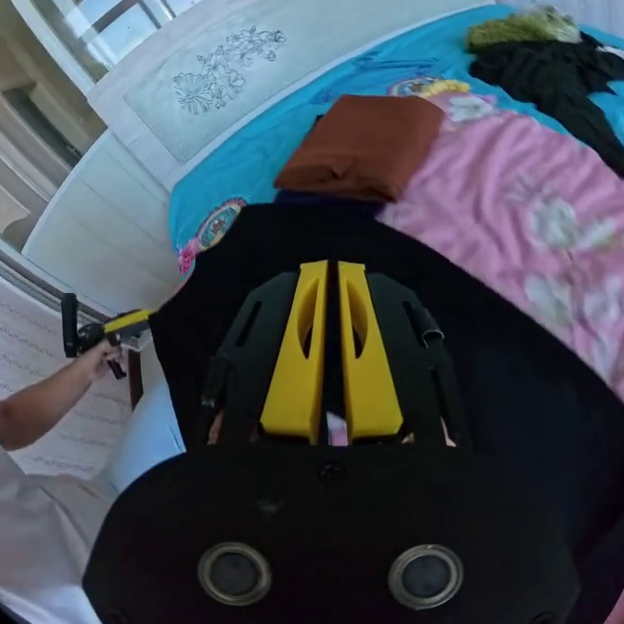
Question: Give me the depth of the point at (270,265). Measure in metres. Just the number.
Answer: 0.452

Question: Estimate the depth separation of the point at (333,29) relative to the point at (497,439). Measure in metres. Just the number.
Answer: 0.395

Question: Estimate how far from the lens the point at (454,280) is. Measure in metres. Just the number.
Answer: 0.329

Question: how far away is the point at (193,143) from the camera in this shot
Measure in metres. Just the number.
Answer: 0.812

